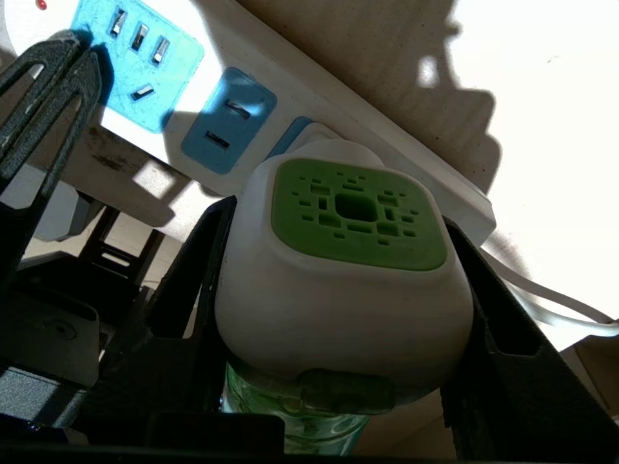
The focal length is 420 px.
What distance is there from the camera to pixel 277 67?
0.398 feet

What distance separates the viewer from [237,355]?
0.257ft

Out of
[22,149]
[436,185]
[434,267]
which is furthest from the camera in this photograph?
[436,185]

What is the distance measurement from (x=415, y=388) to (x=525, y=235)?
0.15 meters

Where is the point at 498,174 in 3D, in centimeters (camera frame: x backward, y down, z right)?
(-18.8, -2.6, 8.4)

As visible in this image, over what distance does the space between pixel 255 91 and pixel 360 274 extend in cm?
7.6

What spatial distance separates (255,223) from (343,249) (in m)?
0.02

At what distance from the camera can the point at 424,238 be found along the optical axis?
0.08 m

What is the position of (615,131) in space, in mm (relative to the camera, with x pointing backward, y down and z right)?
(-176, -42, 127)

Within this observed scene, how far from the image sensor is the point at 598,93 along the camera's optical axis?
167 millimetres

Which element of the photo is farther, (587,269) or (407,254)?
(587,269)

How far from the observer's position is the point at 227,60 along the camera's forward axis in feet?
0.40

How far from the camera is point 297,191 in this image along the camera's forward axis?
0.09m

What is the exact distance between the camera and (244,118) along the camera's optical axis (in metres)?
0.13

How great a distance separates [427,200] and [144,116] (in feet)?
0.31

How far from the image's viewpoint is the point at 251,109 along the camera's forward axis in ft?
0.42

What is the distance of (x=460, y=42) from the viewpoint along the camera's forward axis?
15.6 centimetres

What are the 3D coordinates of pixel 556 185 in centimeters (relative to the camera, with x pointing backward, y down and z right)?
(-19.1, -2.1, 11.2)

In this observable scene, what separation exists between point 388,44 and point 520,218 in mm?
104

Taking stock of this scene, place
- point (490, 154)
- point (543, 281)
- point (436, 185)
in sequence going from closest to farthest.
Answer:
1. point (436, 185)
2. point (490, 154)
3. point (543, 281)

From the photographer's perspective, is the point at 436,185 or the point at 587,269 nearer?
the point at 436,185

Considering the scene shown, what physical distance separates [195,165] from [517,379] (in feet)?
0.37
